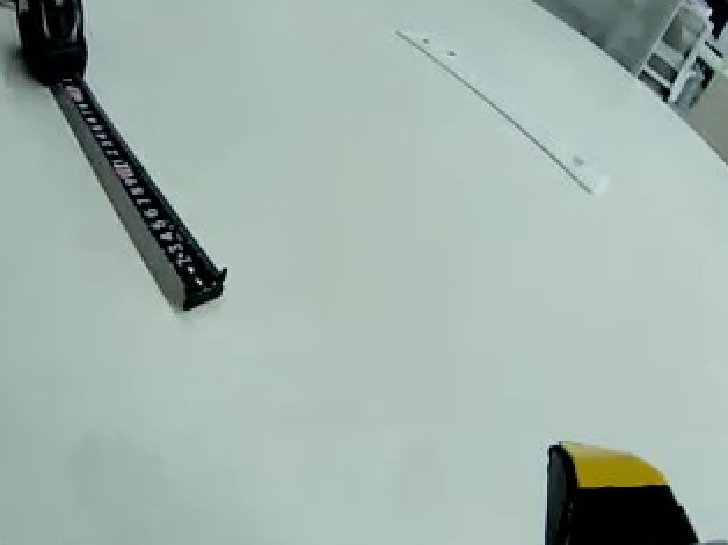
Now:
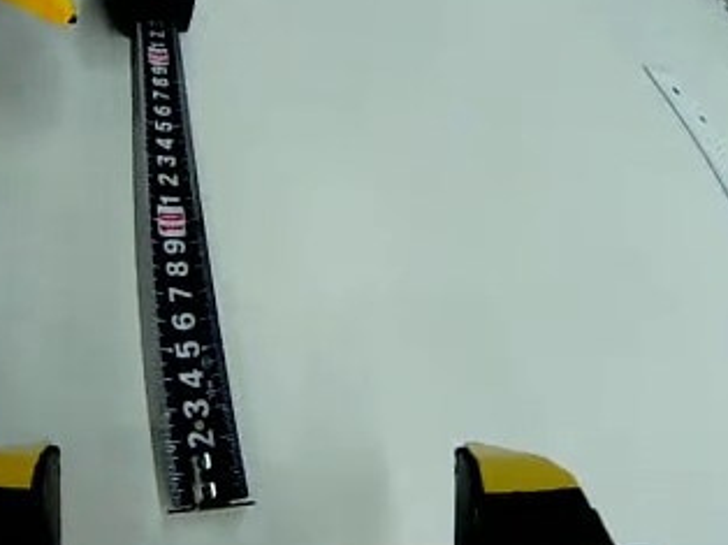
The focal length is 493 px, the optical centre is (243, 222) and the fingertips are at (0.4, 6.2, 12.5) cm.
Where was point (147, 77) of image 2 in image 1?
[76, 109]
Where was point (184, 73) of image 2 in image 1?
[98, 103]
